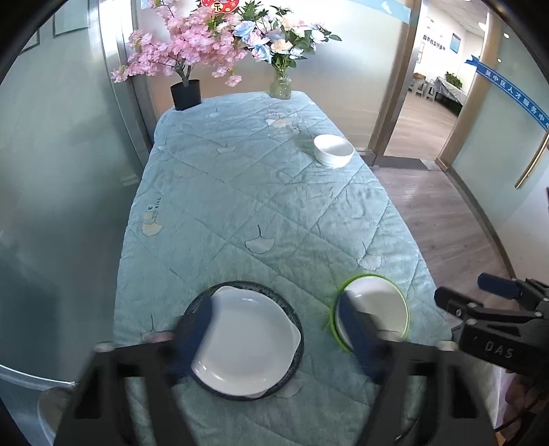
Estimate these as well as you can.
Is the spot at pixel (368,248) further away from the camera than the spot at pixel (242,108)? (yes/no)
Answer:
no
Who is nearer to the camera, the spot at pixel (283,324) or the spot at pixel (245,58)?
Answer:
spot at pixel (283,324)
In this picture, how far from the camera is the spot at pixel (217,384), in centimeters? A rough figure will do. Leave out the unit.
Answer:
22
